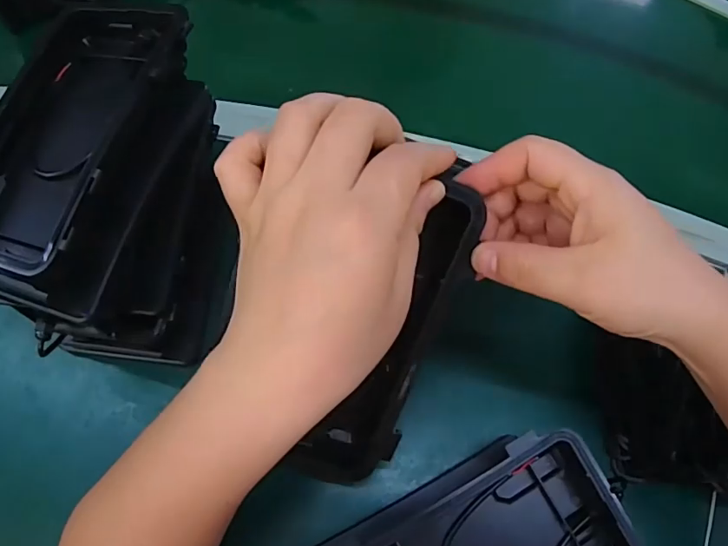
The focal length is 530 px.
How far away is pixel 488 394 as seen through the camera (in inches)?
13.74

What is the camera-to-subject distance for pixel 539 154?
228mm

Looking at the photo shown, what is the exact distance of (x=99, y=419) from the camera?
1.165 ft

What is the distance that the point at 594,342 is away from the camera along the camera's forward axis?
1.109 ft

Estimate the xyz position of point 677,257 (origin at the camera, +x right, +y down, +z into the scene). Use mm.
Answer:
(137, -9, 205)

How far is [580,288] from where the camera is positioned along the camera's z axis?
21.1 cm

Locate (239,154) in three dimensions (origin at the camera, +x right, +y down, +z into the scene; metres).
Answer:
(-0.052, -0.050, 0.213)

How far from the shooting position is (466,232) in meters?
0.248

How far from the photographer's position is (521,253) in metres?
0.230

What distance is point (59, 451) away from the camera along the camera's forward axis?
1.153 ft

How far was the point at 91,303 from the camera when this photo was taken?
0.254 m

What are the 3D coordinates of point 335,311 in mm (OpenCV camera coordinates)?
(-10, 14, 188)
